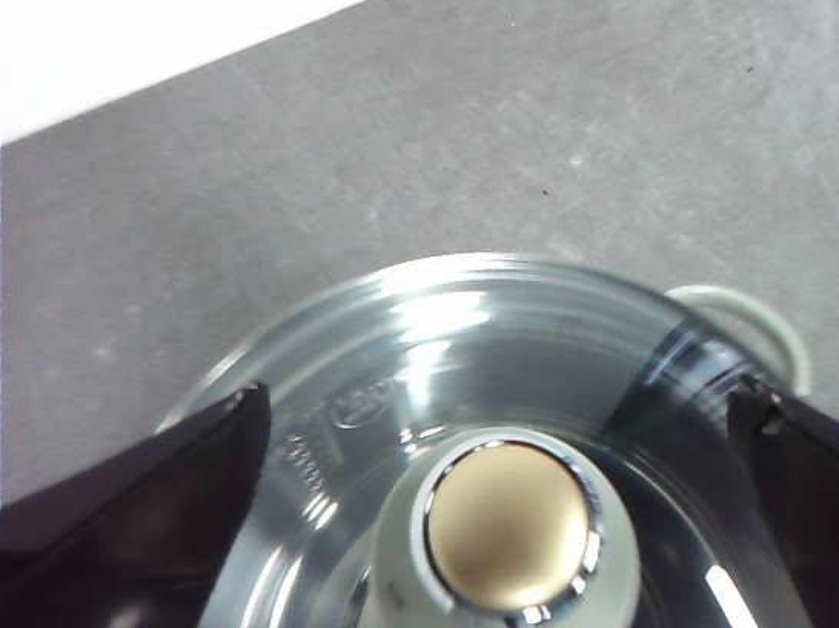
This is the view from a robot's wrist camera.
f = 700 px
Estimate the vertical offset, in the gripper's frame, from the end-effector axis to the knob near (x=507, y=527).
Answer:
4.9 centimeters down
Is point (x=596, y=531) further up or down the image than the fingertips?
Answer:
down
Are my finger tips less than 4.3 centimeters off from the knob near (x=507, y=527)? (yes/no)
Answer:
no
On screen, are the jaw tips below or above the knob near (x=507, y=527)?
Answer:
above
